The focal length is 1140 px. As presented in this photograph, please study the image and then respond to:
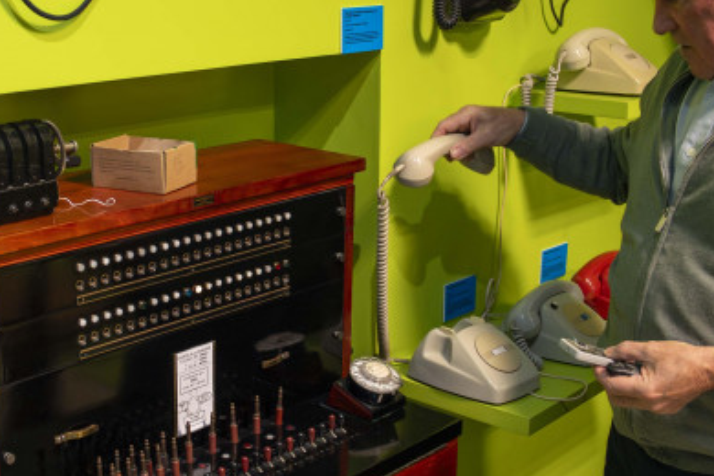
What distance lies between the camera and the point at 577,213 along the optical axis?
3027mm

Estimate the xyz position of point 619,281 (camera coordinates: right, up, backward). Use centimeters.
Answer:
(44, -7, -193)

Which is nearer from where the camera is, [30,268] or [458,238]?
[30,268]

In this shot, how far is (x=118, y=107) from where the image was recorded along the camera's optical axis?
214 cm

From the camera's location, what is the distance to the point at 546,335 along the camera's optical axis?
2.41 metres

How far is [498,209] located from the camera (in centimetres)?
271

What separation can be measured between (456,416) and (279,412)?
37 centimetres

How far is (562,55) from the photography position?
2656 millimetres

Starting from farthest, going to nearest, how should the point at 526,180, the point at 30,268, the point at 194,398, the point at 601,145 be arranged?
the point at 526,180
the point at 601,145
the point at 194,398
the point at 30,268

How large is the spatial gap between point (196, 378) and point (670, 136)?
0.88 metres

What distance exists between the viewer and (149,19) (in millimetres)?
1806

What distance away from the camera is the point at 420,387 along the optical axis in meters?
2.24

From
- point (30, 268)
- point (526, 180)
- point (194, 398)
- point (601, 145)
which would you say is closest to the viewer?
point (30, 268)

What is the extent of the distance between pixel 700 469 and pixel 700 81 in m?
0.63

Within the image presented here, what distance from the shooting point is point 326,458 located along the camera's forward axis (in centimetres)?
189

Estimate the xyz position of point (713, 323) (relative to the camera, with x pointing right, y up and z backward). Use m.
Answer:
(0.54, -0.13, -1.76)

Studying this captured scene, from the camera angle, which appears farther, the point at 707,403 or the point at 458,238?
the point at 458,238

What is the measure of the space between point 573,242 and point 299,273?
1228 mm

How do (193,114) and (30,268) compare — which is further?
(193,114)

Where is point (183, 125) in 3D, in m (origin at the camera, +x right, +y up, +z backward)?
(-0.35, 0.23, -2.27)

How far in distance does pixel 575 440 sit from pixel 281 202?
5.17 feet

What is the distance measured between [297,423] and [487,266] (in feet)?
2.83

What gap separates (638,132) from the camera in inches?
81.4
